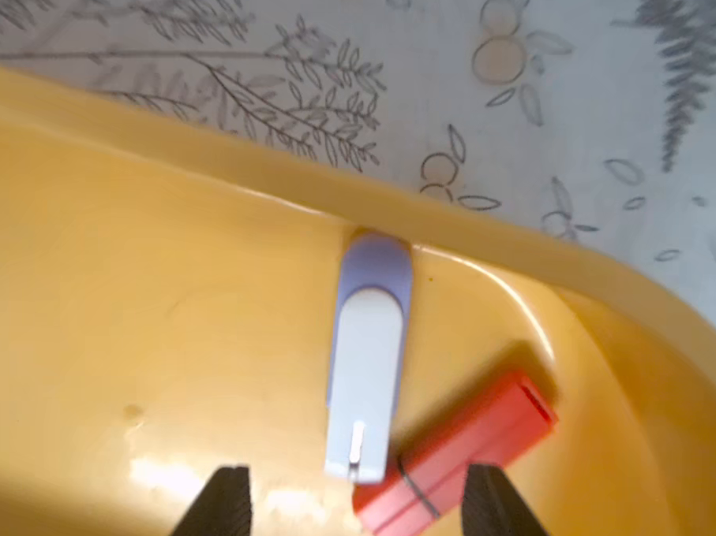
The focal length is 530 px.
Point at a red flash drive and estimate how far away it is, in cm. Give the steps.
Location: (507, 418)
Edges: (365, 527), (540, 394)
Size in pixels = sqrt((540 - 365)^2 + (527 - 394)^2) = 220 px
True size ≈ 5.6 cm
Depth = focal length * true size / size in pixels = 530 * 5.6 / 220 = 13.5 cm
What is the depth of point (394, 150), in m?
0.135
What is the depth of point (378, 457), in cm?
13.3
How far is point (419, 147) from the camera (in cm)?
13.5
